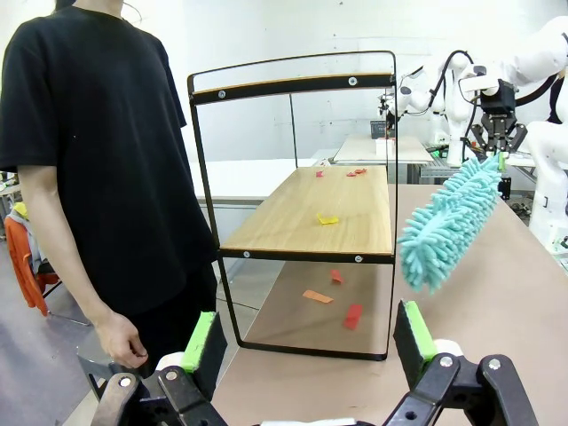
How far does the camera sit from the surface at (371,261)? 328 millimeters
Is the shelf at pixel (311,214) less than 900 millimeters out from the lens? yes
What's the distance from my viewpoint to the surface at (301,314)? 490 millimeters
Which lies at the greater depth: the surface at (162,87) or the duster at pixel (448,226)? the surface at (162,87)
i need the depth for the surface at (327,21) 2795 millimeters
How far away from the viewer does the surface at (282,326) sit? 468 millimeters
Out of the surface at (539,238) and the surface at (501,374), which is closer in? the surface at (501,374)
